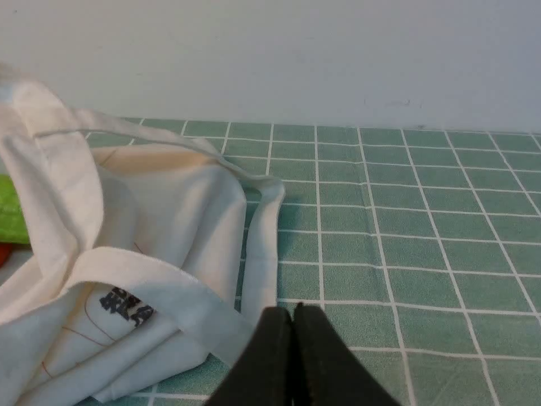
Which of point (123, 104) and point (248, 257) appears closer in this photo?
point (248, 257)

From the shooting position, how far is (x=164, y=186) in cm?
34.1

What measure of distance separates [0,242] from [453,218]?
0.329 m

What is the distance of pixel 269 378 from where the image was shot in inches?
3.27

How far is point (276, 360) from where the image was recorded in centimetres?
8.9

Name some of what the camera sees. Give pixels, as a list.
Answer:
- bag [141, 225]

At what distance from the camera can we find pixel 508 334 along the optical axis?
321 mm

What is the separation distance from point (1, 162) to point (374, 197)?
28.5 centimetres

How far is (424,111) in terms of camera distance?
54.3 centimetres

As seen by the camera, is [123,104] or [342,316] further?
[123,104]

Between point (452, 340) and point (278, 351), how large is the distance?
0.841 ft

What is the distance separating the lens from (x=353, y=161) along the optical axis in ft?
1.602

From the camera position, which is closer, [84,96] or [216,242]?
[216,242]

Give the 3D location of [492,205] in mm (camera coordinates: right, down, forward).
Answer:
(189, 2, 435)

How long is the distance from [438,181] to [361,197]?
0.076 metres

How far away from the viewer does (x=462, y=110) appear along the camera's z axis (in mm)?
540

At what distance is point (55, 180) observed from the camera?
0.897 ft

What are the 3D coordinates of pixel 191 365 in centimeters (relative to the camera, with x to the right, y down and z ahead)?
(-4.3, 8.9, 28.0)
